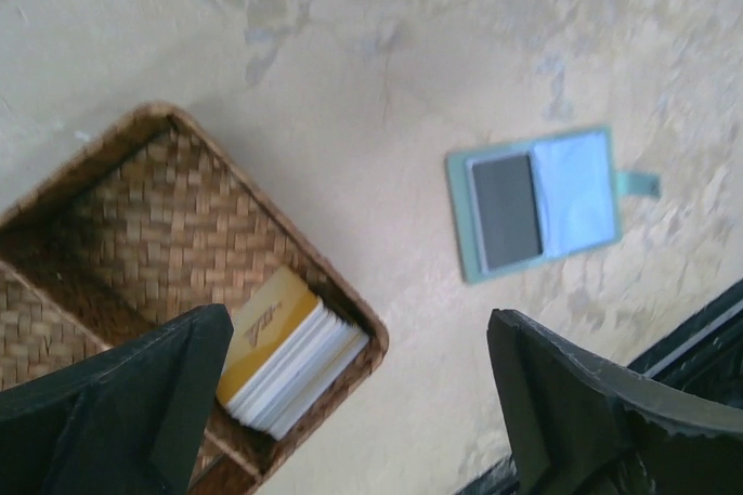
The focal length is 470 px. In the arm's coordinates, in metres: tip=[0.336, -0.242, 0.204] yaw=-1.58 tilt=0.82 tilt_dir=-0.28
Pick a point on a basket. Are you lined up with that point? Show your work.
Basket: at (146, 235)
Going straight down, the gripper lands at: (293, 256)
Error right in the picture ~ -0.095 m
Error up in the picture ~ 0.016 m
Picture right, in the arm's axes = (cos(yaw), sin(yaw)) = (cos(-1.58), sin(-1.58)) = (-0.009, -1.000)
Picture up, in the arm's axes = (-sin(yaw), cos(yaw)) = (1.000, -0.009)
Move = error right * picture right + error up * picture up = -0.095 * (-0.009, -1.000) + 0.016 * (1.000, -0.009) = (0.017, 0.095) m
Target = tip + move = (0.336, -0.242) + (0.017, 0.095) = (0.353, -0.147) m
Length of the move = sqrt(0.017**2 + 0.095**2) = 0.097 m
Lined up (within 0.02 m)? 0.097 >= 0.02, so no
